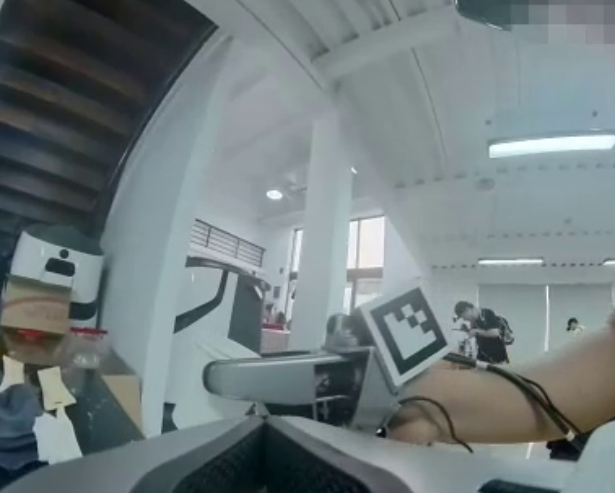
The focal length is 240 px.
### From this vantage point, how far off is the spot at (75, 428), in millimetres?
170 millimetres

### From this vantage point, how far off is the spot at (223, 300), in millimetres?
1244 millimetres

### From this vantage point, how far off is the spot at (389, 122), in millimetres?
2171 millimetres

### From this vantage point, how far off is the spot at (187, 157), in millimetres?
958 millimetres

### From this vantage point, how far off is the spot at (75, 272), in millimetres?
948 millimetres

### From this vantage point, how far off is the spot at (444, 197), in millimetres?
2841 millimetres

